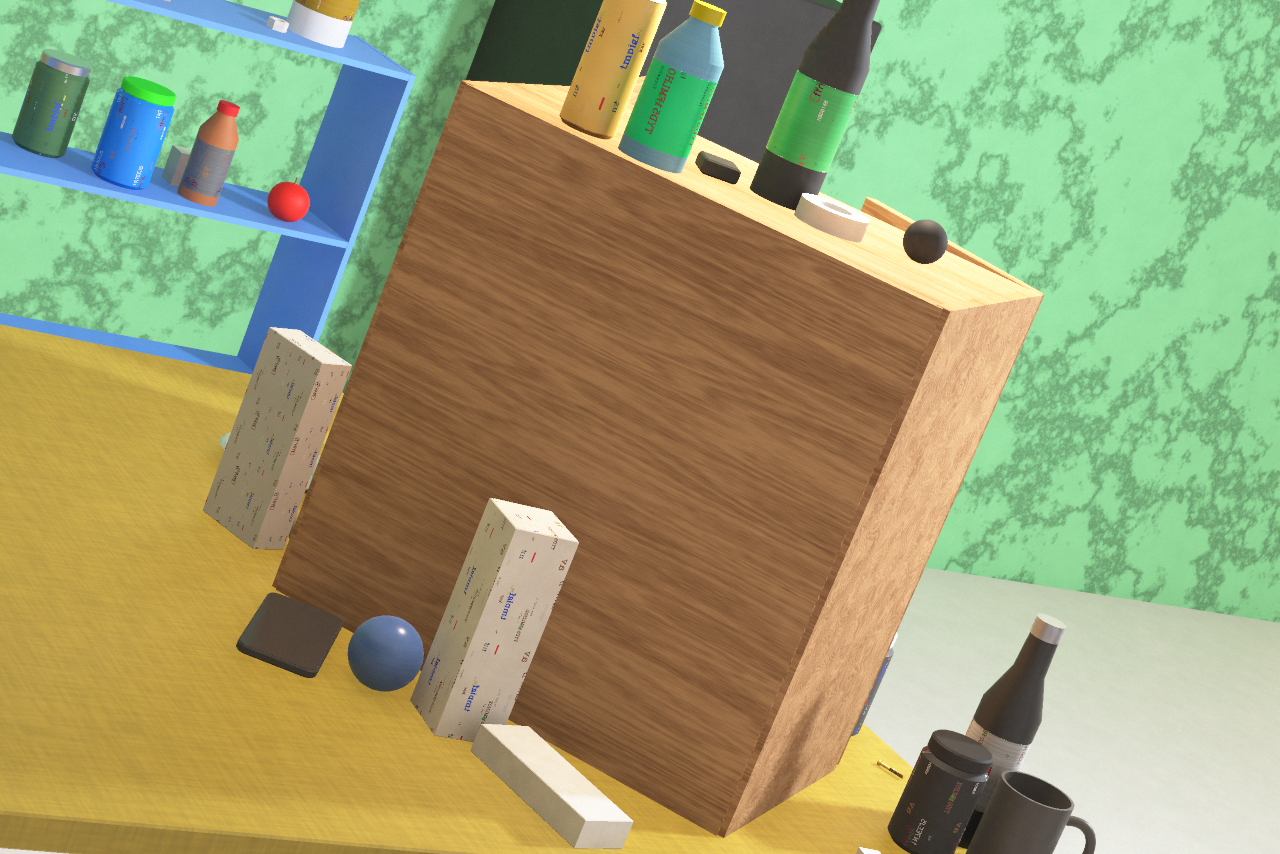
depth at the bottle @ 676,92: 2.4 metres
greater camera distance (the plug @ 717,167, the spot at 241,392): the spot at 241,392
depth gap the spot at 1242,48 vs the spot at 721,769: 4.1 metres
